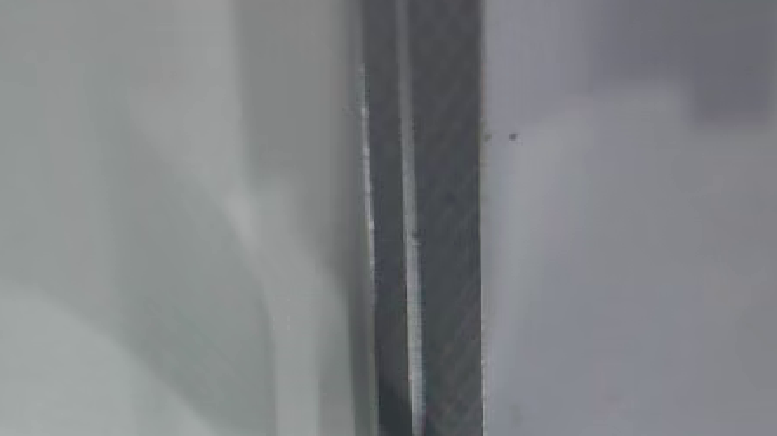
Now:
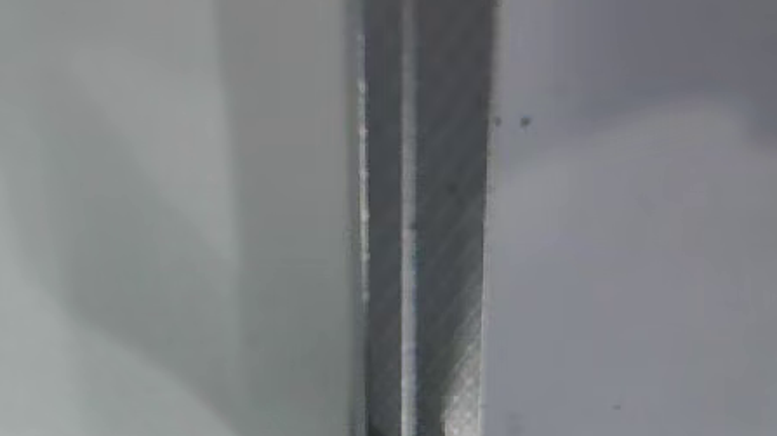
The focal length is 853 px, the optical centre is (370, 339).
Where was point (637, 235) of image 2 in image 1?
[619, 248]
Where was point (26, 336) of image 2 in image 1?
[75, 352]
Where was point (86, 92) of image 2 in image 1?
[127, 136]
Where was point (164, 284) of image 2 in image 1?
[196, 302]
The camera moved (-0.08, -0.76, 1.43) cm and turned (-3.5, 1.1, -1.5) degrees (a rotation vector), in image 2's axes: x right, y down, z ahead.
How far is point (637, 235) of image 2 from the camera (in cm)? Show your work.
In image 1: (619, 248)
Lens distortion: small
Corrected for the turn = (619, 248) rotated by (3.5, -1.1, 1.5) degrees = (606, 202)
Shift in y = 202 - 235 = -33 px
Pixels from centre = 202 - 339 = -137 px
Depth = (focal length * move down - pixels from centre * move ahead) / shift = (853 * (-0.76) - (-137) * 1.43) / (-33) = (-648.28 - (-195.91)) / (-33) = -452.37 / (-33) = 13.7 cm
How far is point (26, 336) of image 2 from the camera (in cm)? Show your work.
In image 1: (75, 352)
Lens distortion: small
Corrected for the turn = (75, 352) rotated by (3.5, -1.1, 1.5) degrees = (57, 292)
Shift in y = 292 - 336 = -44 px
Pixels from centre = 292 - 339 = -47 px
Depth = (focal length * move down - pixels from centre * move ahead) / shift = (853 * (-0.76) - (-47) * 1.43) / (-44) = (-648.28 - (-67.21)) / (-44) = -581.07 / (-44) = 13.2 cm
